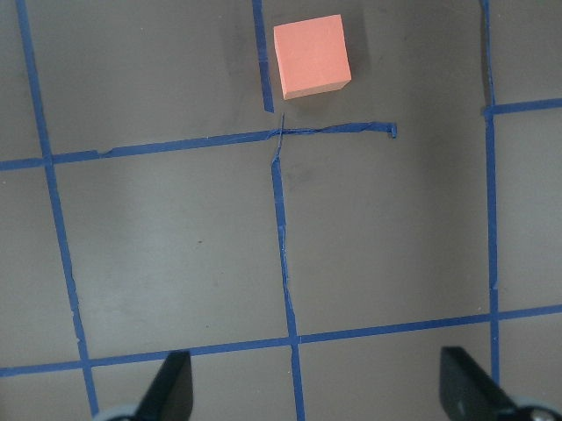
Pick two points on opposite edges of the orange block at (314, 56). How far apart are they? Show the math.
True size ~ 6.2 cm
Edges: (278, 63), (346, 51)
Size in pixels = sqrt((346 - 278)**2 + (63 - 51)**2) = 69 px
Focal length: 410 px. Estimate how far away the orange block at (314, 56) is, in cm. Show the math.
Distance from the camera = focal length * true size / size in pixels = 410 * 6.2 / 69 = 36.8 cm
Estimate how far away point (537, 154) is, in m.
0.445
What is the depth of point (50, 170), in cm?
43.5
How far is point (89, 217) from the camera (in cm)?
44.4
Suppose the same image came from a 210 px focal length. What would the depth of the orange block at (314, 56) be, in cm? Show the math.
Distance from the camera = focal length * true size / size in pixels = 210 * 6.2 / 69 = 18.9 cm
